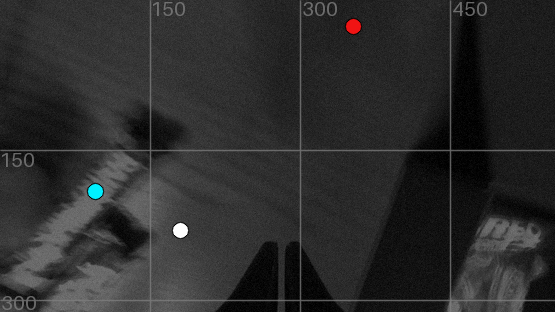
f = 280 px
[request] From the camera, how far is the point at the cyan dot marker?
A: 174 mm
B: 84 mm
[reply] A
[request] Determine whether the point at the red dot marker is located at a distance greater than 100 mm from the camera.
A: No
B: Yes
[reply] B
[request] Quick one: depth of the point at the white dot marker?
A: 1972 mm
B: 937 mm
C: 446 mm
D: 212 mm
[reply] D
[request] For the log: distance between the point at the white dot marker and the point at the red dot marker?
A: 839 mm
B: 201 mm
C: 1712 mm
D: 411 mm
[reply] B
